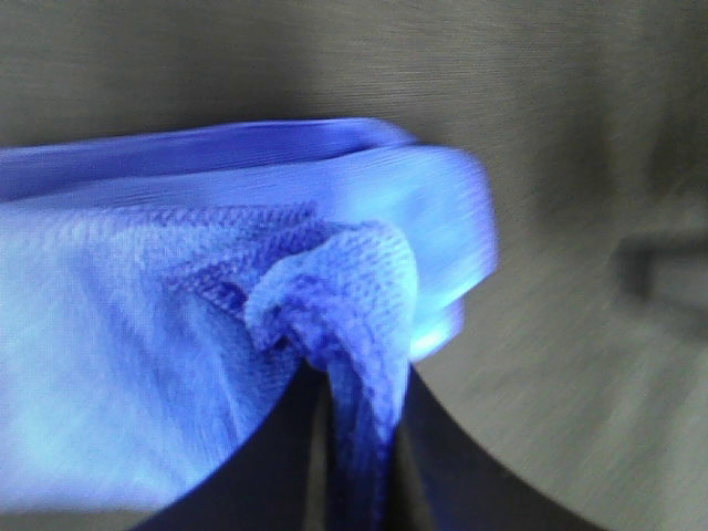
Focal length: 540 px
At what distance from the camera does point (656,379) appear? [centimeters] Maybe 31.0 centimeters.
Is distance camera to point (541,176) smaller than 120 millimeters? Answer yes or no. No.
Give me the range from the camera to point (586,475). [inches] Around 11.7 inches.
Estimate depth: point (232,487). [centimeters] About 6.8 centimeters.
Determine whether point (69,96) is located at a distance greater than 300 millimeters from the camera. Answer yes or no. No.
